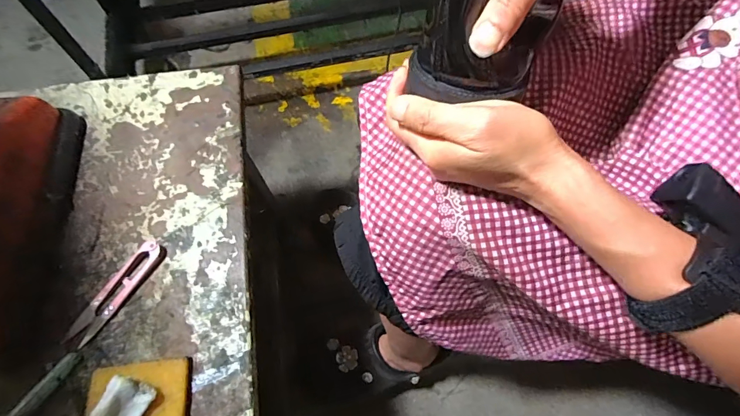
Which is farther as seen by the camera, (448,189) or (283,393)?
(283,393)

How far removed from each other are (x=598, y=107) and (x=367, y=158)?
19.4cm

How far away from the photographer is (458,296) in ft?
1.042

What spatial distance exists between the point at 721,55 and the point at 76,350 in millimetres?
548

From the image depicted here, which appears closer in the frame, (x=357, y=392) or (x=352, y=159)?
(x=357, y=392)

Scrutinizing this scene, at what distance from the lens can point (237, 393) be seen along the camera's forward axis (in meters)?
0.301

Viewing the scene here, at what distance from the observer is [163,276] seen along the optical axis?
33.9 cm

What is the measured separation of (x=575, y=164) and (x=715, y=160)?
0.154 m

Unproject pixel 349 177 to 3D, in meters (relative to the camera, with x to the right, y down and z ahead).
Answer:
(-0.042, -0.064, 0.825)

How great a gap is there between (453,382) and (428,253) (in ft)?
1.532

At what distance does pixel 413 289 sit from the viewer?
307 mm

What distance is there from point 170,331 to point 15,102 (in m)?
0.241

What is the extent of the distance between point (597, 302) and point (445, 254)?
0.109 meters

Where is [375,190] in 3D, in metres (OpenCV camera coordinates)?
(0.004, -0.013, 0.296)

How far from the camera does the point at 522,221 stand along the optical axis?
268 mm

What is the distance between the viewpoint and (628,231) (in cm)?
21.3

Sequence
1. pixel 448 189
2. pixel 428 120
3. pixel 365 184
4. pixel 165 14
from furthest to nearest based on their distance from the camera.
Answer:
pixel 165 14
pixel 365 184
pixel 448 189
pixel 428 120

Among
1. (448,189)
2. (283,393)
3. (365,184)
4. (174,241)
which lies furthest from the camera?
(283,393)

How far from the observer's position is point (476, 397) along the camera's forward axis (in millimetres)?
640

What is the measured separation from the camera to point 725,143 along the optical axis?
287 millimetres

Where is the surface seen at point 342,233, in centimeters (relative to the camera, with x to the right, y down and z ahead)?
(-2.4, 2.2, 34.9)

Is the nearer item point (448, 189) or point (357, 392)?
point (448, 189)

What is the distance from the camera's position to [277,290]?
68.2cm
